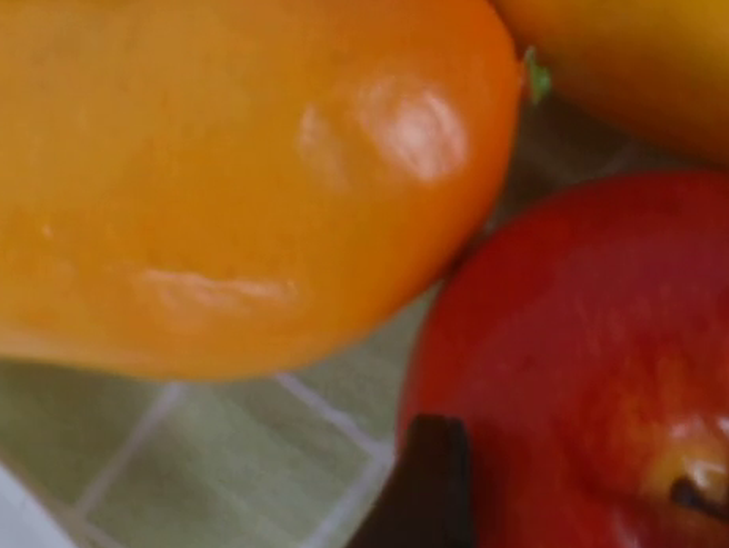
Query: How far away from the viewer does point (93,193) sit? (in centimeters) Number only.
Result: 12.3
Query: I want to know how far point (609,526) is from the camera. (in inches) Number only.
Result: 4.1
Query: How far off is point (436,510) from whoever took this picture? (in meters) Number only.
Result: 0.087
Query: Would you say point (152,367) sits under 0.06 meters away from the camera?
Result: No.
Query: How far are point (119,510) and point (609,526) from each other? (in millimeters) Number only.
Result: 115
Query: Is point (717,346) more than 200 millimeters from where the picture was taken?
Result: No.
